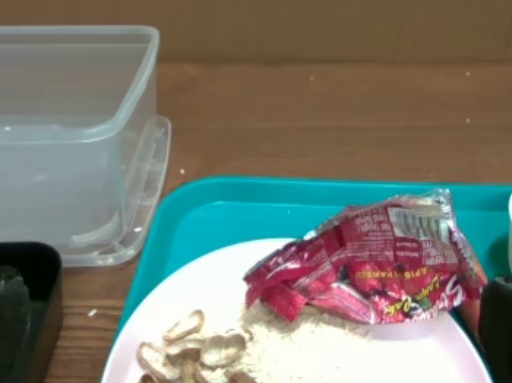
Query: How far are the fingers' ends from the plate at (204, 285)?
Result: 202 mm, roughly.
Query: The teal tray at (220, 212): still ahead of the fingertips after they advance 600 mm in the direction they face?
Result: no
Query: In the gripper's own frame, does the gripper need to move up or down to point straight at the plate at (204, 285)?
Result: In the gripper frame, pointing straight at the plate at (204, 285) requires the gripper to move down.
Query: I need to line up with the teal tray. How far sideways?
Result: Best guess: 27 mm to the left.
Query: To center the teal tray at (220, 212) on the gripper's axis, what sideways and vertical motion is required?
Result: It's 27 mm to the left and 145 mm down.
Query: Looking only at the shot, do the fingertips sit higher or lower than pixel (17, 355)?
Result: The fingertips are higher in the shot.
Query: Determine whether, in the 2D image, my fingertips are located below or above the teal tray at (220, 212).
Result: In the 2D image, the fingertips are below the teal tray at (220, 212).
